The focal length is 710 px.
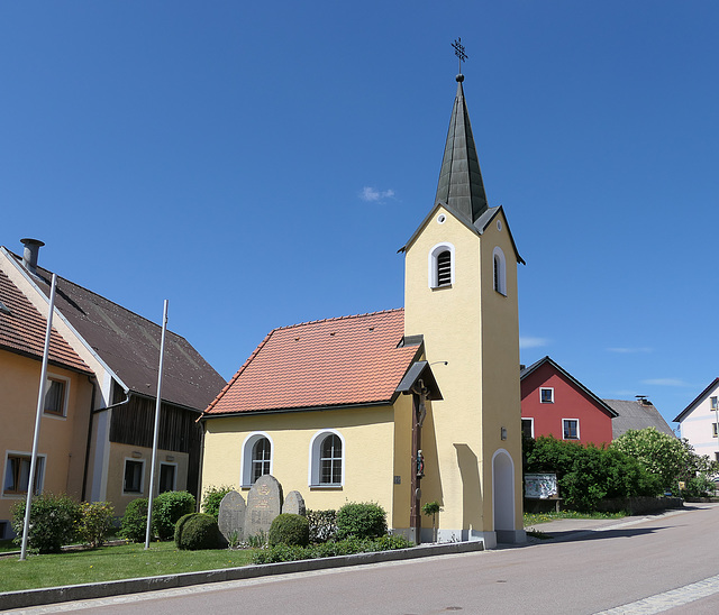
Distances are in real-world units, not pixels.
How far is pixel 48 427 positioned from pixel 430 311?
13918mm

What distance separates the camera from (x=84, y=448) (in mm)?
25781

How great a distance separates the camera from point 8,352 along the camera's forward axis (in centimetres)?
2291

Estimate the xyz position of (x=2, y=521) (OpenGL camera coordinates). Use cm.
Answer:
(-1118, -671, -2216)

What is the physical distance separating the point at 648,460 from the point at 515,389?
26221 mm

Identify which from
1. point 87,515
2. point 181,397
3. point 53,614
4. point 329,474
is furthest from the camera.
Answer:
point 181,397

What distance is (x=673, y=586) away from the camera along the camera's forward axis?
1214cm

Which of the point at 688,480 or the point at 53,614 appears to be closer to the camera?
the point at 53,614

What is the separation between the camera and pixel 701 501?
5128 cm

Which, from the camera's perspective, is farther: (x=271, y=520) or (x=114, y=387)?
(x=114, y=387)

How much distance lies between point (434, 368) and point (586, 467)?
14.3 meters

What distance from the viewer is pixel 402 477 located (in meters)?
21.7

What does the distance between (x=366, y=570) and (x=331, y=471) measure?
833cm

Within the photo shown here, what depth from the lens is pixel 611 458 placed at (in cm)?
3447

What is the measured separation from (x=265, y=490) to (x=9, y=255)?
15311 millimetres

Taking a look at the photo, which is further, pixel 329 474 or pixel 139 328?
pixel 139 328

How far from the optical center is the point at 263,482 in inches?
807

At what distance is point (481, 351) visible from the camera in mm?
22656

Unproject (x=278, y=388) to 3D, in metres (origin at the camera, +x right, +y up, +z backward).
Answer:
(-2.92, -2.92, -25.33)

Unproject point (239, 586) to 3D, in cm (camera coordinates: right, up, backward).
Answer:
(-214, -498, -1262)

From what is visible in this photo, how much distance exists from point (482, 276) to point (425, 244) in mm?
2727

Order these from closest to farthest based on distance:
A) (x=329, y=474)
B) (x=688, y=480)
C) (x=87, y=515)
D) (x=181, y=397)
(x=87, y=515)
(x=329, y=474)
(x=181, y=397)
(x=688, y=480)

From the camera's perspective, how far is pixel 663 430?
74000mm
